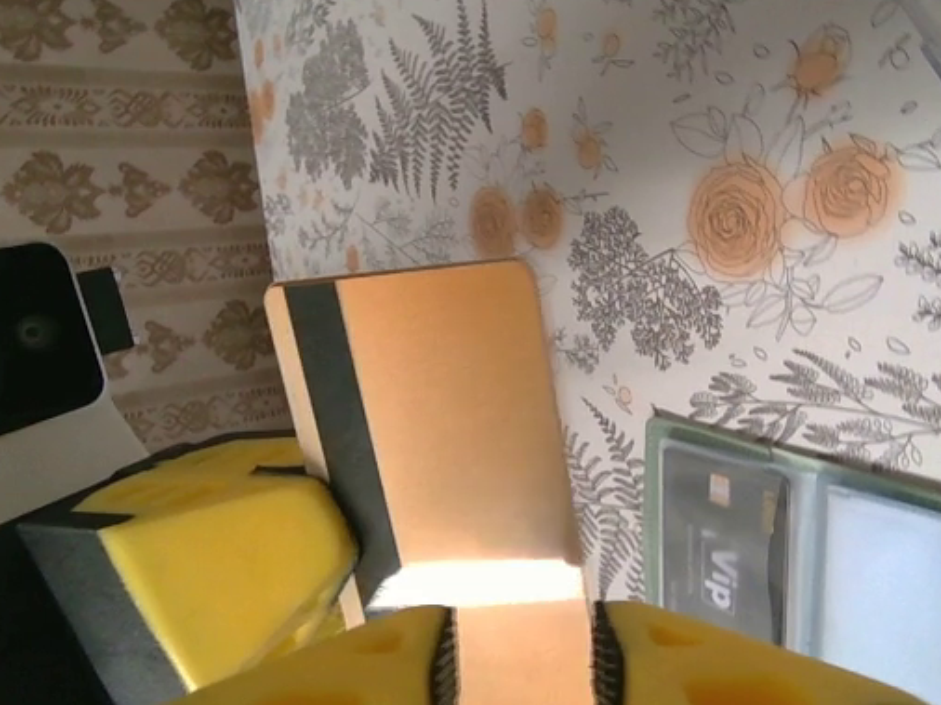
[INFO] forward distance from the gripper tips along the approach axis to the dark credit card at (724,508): 146 millimetres.
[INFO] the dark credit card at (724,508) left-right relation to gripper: Right.
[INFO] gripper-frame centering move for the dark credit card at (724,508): 75 millimetres to the right and 89 millimetres down.
